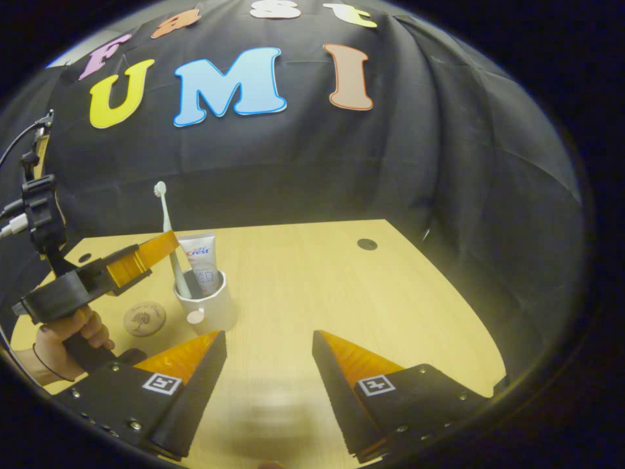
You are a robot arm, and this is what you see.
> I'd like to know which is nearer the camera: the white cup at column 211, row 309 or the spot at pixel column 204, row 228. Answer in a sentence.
The white cup at column 211, row 309 is closer to the camera.
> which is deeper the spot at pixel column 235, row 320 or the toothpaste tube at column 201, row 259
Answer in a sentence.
That's the spot at pixel column 235, row 320.
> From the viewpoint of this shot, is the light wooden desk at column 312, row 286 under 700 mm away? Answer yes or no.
yes
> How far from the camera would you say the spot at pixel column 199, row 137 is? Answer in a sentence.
The camera is 483 mm from the spot at pixel column 199, row 137.
